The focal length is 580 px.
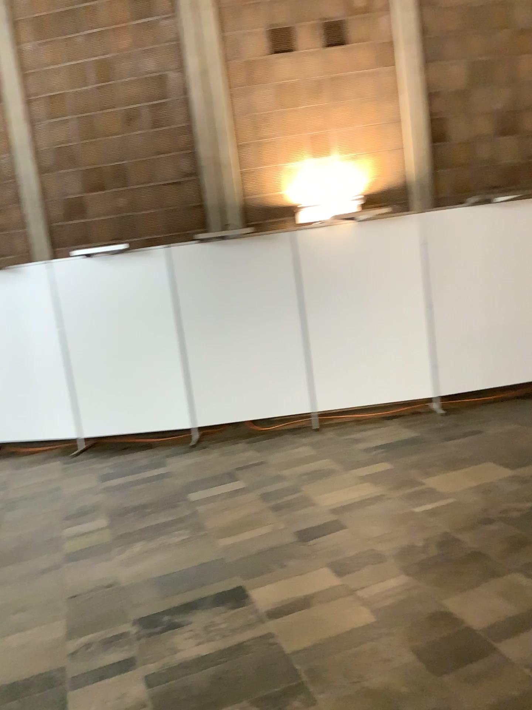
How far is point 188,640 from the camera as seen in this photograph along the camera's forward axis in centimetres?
270

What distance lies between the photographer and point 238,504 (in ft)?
13.8

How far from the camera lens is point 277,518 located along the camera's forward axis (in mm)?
3873

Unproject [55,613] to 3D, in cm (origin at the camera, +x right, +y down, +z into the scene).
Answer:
(-111, 141, 310)

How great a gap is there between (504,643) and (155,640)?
154cm

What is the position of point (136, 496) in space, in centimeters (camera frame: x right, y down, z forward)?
(-102, 118, 462)

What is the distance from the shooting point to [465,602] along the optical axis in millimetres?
2703

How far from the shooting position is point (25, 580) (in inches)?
138

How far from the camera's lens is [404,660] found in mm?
2387

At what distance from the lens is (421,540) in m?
3.30

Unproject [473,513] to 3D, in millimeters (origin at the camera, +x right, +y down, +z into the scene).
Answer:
(1273, 1009, 3561)

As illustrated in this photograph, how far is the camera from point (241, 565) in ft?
10.9

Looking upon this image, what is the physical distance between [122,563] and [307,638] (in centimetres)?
140

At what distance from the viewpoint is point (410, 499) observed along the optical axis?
387 cm
